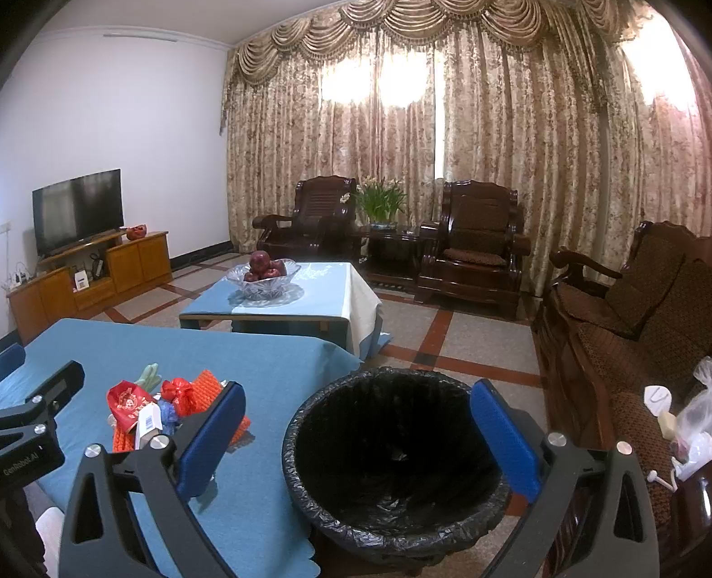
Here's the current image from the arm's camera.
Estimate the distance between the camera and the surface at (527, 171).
2.06 m
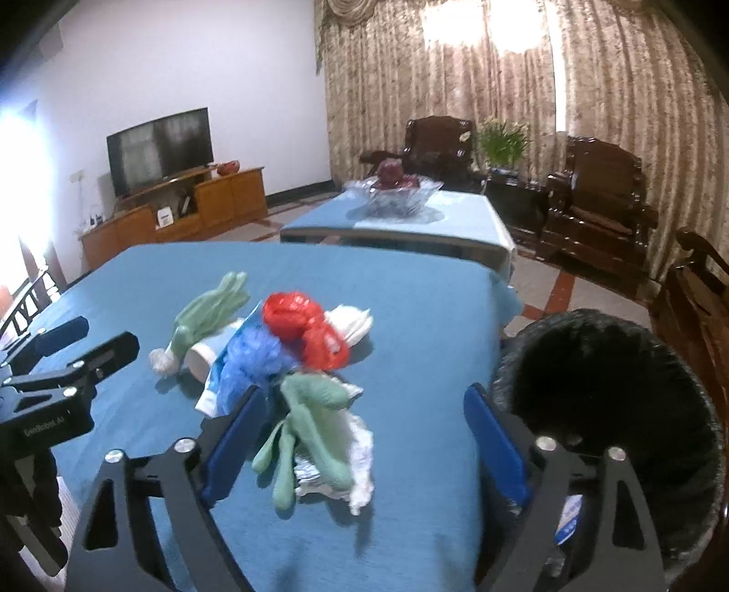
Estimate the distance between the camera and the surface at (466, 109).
2.06 m
